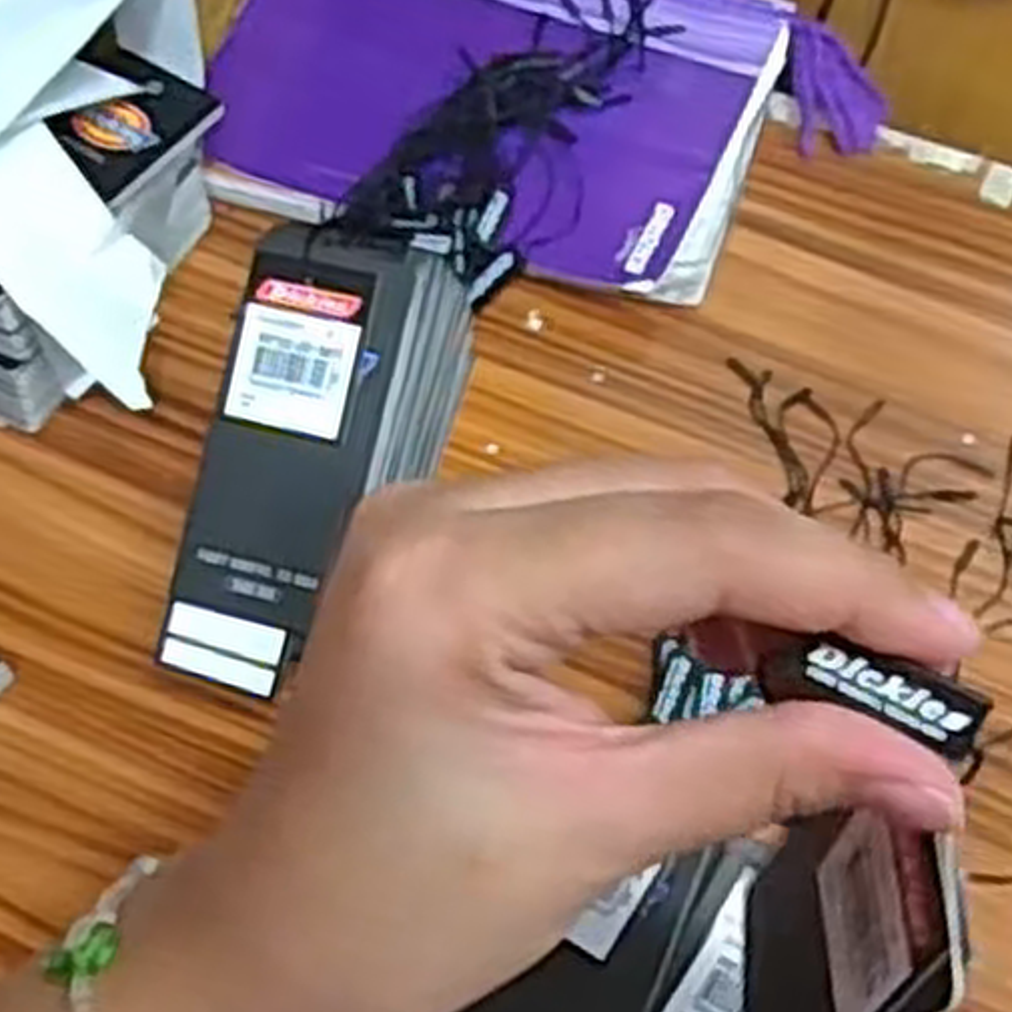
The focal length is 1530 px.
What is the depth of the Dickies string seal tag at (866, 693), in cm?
21.1
